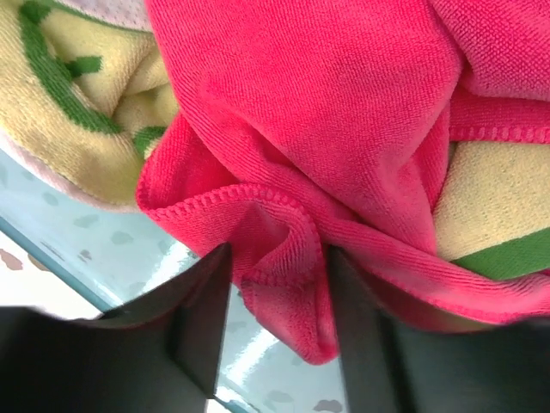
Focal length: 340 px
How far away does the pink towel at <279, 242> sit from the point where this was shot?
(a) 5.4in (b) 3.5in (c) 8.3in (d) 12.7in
a

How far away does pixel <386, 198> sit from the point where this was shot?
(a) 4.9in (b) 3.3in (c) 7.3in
a

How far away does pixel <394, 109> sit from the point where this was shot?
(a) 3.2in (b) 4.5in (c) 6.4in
b

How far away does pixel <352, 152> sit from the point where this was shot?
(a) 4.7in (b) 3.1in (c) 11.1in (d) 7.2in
a

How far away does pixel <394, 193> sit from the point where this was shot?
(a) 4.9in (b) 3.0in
a

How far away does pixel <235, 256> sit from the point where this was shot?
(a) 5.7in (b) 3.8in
a

